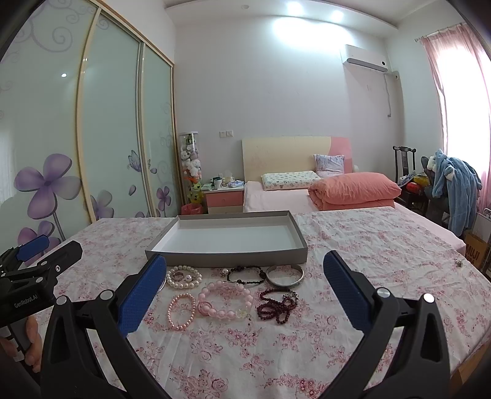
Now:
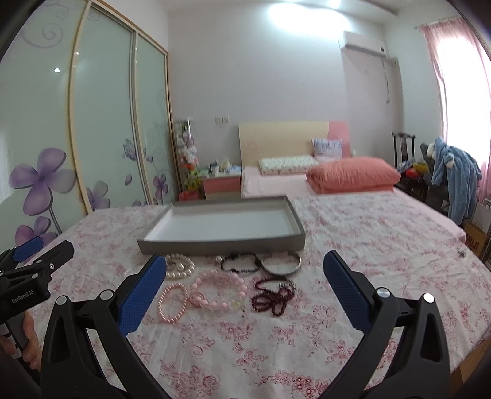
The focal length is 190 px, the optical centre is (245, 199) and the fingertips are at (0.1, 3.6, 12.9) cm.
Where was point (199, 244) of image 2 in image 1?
[205, 256]
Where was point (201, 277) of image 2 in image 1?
[208, 288]
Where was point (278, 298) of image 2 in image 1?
[282, 308]
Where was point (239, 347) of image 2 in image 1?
[246, 352]
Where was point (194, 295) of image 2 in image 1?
[202, 304]
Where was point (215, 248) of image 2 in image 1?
[221, 260]
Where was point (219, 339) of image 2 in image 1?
[226, 345]
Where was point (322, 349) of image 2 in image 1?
[324, 354]
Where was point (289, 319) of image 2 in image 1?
[293, 326]
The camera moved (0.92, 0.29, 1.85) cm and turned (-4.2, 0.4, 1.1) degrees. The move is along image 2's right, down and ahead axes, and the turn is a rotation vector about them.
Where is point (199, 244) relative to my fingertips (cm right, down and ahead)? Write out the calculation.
In image 1: (205, 256)
Lens distortion: small
With the camera's turn undone = (205, 256) rotated by (4.2, -0.4, -1.1) degrees = (205, 242)
Shift in x = 205 − 199 = 6 px, too small to triangulate
Depth by eye ≈ 32.0 cm
Right of the camera ≈ -8.0 cm
Down from the camera ≈ 8.0 cm
From the fingertips = (right, down, depth) − fingertips = (-8.0, 8.0, 32.0) − (0.1, 3.6, 12.9) = (-8.1, 4.4, 19.1) cm
Is that point where the fingertips would close? no
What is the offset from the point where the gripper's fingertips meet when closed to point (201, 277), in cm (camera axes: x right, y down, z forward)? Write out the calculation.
In image 1: (208, 288)
Lens distortion: small
With the camera's turn undone = (208, 288) rotated by (4.2, -0.4, -1.1) degrees = (209, 272)
Shift in x = 209 − 201 = 8 px, too small to triangulate
Depth by eye ≈ 26.7 cm
Right of the camera ≈ -6.7 cm
Down from the camera ≈ 12.0 cm
From the fingertips = (right, down, depth) − fingertips = (-6.7, 12.0, 26.7) − (0.1, 3.6, 12.9) = (-6.8, 8.4, 13.8) cm
Is that point where the fingertips would close? no
